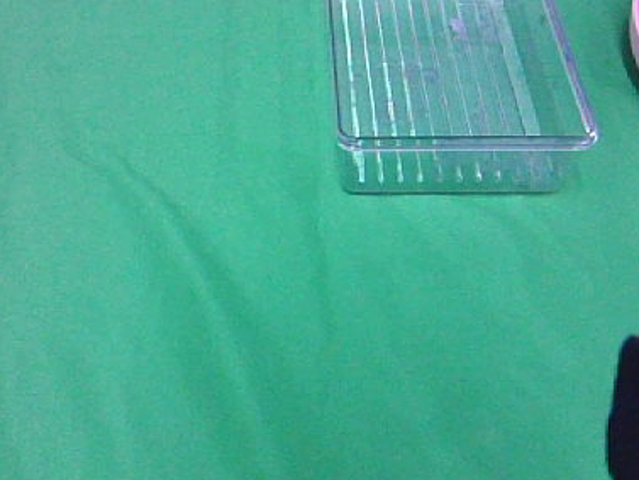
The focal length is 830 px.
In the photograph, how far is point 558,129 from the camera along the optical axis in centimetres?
48.0

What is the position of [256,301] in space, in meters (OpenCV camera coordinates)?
(-0.031, 0.030, 0.419)

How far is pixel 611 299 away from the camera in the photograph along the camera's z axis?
1.418 feet

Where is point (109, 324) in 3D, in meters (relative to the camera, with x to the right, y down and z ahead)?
(-0.102, 0.041, 0.407)

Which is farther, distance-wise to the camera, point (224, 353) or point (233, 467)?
point (224, 353)

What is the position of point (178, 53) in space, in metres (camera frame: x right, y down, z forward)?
(-0.090, -0.119, 0.524)

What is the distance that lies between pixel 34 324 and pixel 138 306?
5.0 centimetres

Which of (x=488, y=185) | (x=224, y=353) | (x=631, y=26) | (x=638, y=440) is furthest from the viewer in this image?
(x=631, y=26)

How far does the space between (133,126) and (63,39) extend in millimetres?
93

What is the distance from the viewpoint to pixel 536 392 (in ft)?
1.31

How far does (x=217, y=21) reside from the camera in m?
0.55

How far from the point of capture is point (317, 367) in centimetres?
40.0

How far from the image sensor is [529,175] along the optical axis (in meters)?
0.47

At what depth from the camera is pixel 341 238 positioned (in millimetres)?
445

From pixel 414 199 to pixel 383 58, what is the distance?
114 millimetres

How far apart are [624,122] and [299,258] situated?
0.22 meters

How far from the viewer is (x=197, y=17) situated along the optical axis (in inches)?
21.51

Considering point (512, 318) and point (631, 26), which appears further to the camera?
point (631, 26)

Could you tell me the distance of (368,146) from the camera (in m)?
0.44

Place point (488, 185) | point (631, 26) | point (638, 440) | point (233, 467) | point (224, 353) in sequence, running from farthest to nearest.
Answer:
point (631, 26), point (488, 185), point (224, 353), point (233, 467), point (638, 440)

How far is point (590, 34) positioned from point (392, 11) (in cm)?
13.0

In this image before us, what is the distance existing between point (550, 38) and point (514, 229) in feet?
0.40

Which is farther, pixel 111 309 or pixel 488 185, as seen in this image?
pixel 488 185
